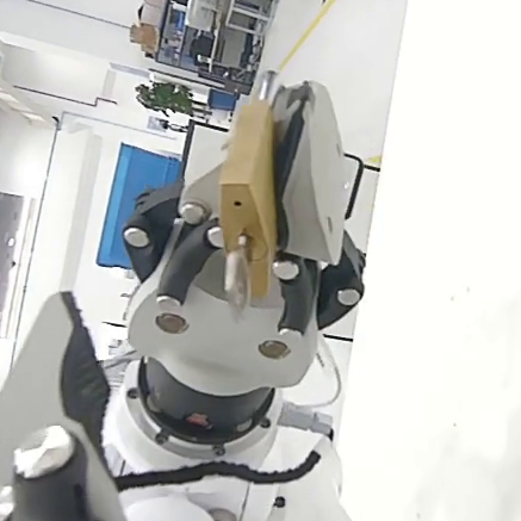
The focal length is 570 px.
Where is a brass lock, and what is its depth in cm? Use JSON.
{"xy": [248, 191], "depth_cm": 14.1}
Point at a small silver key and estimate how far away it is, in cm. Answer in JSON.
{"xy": [236, 272], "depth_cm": 15.1}
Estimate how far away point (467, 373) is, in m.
0.406
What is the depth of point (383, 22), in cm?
288.7
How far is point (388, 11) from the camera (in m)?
2.843
